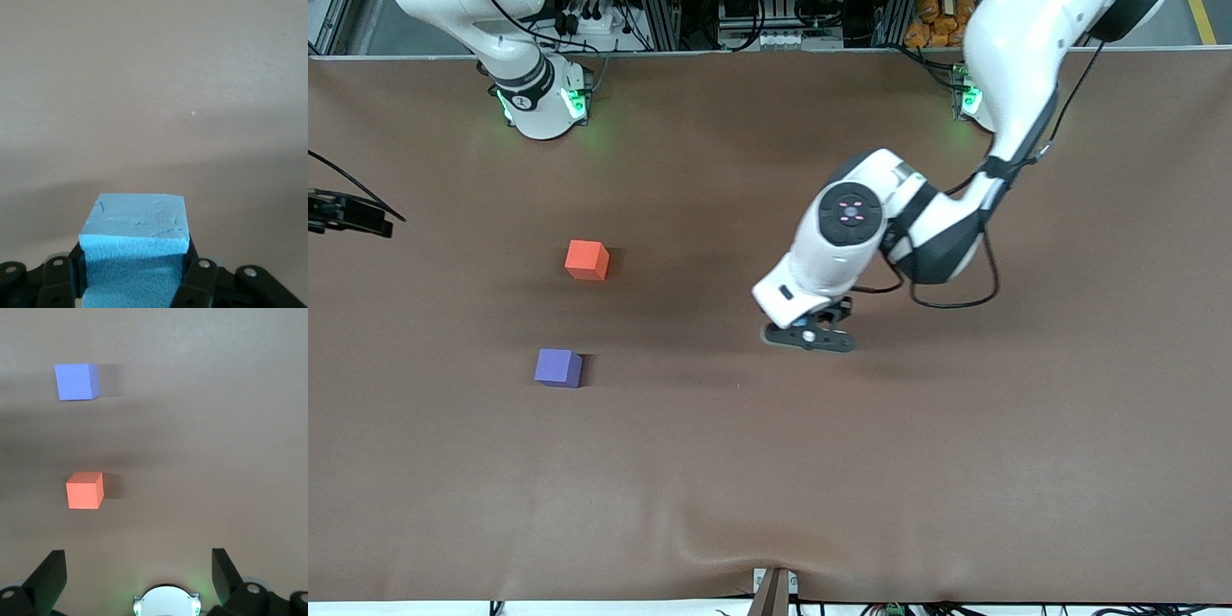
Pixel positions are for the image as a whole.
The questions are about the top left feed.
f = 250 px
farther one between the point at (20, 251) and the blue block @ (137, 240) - The point at (20, 251)
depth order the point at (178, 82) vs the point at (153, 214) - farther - The point at (178, 82)
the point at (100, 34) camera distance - 30.7 cm
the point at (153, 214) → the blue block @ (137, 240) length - 2.3 cm
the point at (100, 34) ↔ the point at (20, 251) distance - 30.0 cm
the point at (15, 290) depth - 10.1 cm
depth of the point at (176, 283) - 12.1 cm
